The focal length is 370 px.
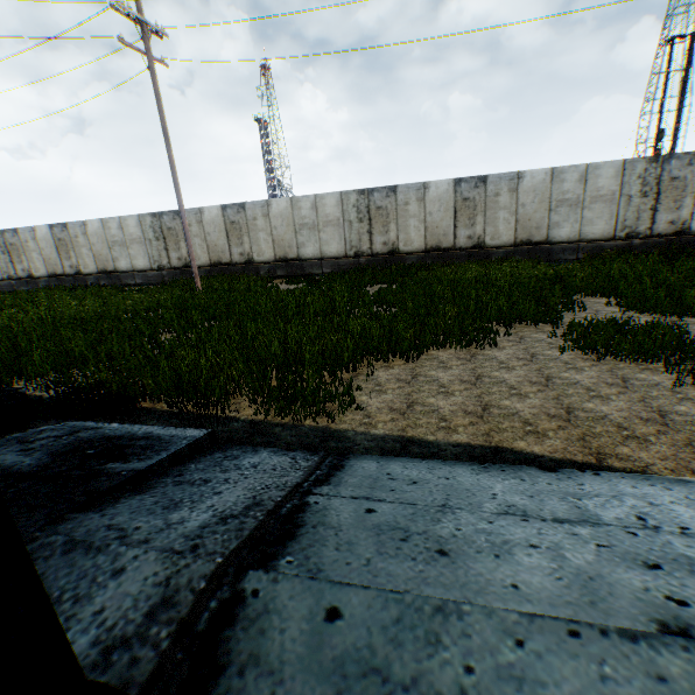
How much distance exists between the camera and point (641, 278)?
10.4 metres

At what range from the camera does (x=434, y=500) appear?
309cm

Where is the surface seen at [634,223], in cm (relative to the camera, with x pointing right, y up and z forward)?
(1125, 487, 1481)

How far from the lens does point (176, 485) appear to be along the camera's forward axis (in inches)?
135

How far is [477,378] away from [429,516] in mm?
3564

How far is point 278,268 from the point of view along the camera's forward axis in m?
18.7

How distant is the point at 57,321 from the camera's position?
38.7 ft

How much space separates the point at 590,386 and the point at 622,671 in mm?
4564

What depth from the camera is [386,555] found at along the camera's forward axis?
2320 millimetres

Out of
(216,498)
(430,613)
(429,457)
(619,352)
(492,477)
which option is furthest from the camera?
(619,352)

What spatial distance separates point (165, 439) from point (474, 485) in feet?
11.5

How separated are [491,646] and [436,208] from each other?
54.2ft

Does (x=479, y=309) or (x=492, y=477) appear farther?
(x=479, y=309)

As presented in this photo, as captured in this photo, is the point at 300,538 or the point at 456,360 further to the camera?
the point at 456,360

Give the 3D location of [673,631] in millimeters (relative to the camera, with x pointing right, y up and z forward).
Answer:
(1483, -1292, 1732)

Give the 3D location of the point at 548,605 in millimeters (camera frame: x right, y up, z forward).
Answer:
(1007, -1293, 1893)

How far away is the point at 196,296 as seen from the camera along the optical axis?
13.4m

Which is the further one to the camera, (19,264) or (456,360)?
(19,264)

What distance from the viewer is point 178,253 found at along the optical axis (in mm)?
19643

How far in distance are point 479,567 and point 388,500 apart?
99 centimetres

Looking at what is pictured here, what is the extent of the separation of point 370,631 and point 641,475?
10.7ft

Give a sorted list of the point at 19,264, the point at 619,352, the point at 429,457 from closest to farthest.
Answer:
the point at 429,457 < the point at 619,352 < the point at 19,264

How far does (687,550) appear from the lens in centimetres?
237
